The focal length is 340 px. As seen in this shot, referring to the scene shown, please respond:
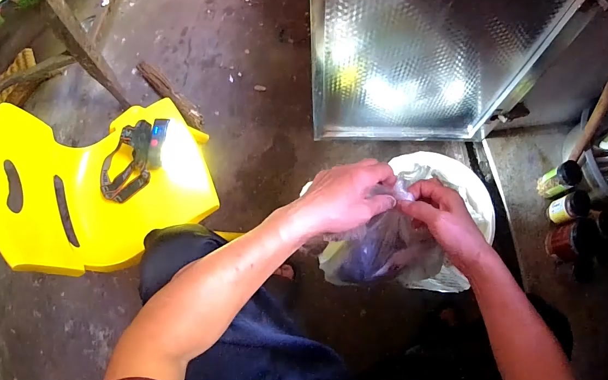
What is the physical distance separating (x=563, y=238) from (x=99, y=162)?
0.965 m

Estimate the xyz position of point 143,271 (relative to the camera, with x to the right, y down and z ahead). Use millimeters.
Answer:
(-189, 95, 352)

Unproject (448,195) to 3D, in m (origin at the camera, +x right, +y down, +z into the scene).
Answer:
(0.168, 0.007, 0.365)

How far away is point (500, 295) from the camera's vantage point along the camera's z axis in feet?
0.999

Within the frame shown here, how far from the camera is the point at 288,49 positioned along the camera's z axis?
3.143ft

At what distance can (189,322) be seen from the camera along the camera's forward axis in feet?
0.911

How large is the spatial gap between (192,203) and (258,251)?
26.6 cm

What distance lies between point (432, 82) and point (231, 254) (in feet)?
2.160

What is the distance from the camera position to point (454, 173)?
2.280ft

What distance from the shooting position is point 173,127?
1.949 feet

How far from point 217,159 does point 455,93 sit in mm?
625

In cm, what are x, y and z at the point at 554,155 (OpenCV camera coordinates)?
(63.3, -8.4, 67.5)

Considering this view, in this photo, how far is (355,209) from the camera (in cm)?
35.5

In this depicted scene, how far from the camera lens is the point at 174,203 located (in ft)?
1.774

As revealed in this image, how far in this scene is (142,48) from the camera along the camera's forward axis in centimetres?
97.6

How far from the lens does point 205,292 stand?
28.8 centimetres

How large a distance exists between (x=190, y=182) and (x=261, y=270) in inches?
11.57

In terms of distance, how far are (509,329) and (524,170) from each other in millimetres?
528
